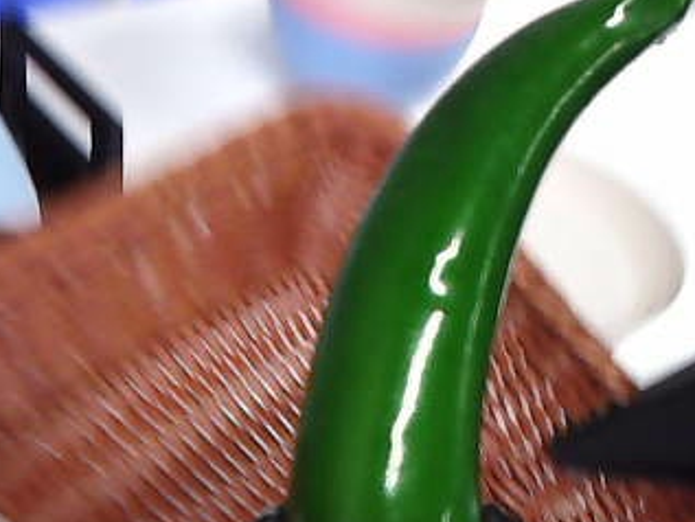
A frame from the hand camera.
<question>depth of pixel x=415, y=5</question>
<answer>63.7 cm</answer>
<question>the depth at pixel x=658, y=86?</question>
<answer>83.9 cm</answer>
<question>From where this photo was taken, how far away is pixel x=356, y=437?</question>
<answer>11.0 cm</answer>
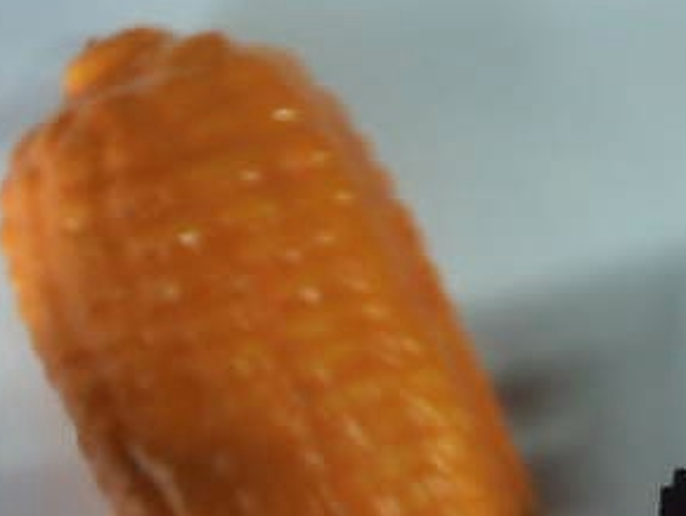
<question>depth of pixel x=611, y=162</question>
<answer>18.2 cm</answer>
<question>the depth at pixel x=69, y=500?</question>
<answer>16.1 cm</answer>
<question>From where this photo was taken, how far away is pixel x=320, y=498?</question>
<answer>11.4 cm</answer>
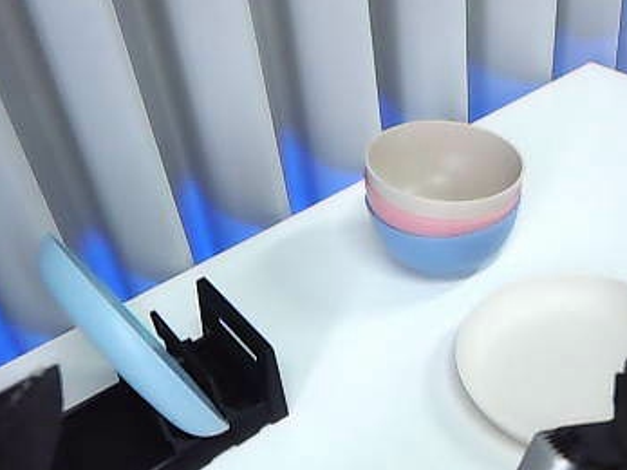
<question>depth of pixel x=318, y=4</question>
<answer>83.2 cm</answer>
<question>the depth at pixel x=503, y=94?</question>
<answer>106.0 cm</answer>
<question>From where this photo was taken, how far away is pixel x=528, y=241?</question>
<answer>82.8 cm</answer>
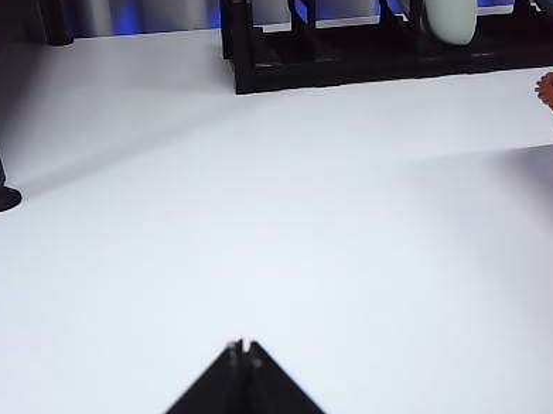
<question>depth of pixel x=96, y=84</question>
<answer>59.5 cm</answer>
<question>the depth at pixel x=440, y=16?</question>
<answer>56.1 cm</answer>
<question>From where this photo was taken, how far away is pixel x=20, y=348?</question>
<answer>28.9 cm</answer>
